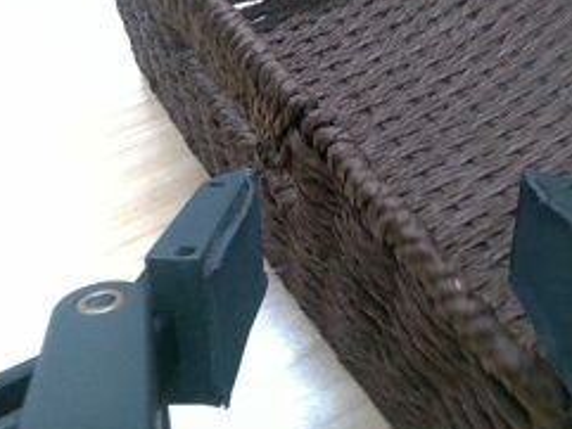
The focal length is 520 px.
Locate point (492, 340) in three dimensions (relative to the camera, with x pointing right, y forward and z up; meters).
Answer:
(0.035, 0.084, -0.022)

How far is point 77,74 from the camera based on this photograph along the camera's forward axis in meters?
0.293

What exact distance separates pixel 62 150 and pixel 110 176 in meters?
0.030

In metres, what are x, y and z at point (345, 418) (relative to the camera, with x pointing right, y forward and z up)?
(0.023, 0.197, -0.079)

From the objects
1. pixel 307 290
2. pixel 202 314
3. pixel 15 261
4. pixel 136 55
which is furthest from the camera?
pixel 136 55

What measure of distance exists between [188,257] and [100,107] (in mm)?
225

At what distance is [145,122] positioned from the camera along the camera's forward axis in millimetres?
274

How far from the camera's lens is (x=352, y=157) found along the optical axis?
4.23 inches

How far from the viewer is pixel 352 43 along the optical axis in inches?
11.03

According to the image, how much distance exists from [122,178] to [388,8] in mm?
175

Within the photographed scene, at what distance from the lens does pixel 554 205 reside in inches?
3.38

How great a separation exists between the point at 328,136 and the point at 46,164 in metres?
0.196

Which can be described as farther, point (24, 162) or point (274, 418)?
point (24, 162)

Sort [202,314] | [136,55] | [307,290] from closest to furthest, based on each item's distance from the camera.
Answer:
[202,314] < [307,290] < [136,55]

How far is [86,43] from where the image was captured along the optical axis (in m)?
0.304

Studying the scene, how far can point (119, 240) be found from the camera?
0.241 meters

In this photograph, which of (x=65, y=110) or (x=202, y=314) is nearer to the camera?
(x=202, y=314)

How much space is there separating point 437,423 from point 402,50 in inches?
7.91

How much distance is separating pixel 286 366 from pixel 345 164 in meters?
0.124

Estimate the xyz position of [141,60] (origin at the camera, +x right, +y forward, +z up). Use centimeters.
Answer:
(-7.1, 27.0, 7.7)

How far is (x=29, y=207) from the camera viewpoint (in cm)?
25.3

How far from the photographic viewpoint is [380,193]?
0.100 m
